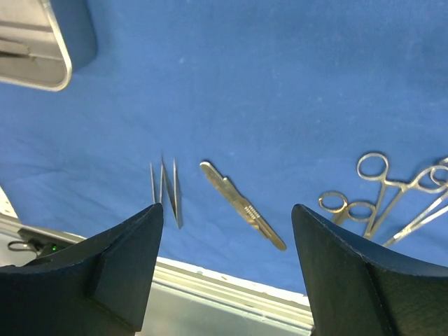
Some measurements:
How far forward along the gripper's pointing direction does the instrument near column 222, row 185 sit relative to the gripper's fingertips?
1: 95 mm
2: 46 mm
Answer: 1: 95 mm
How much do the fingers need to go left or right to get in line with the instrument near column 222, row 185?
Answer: left by 6 mm
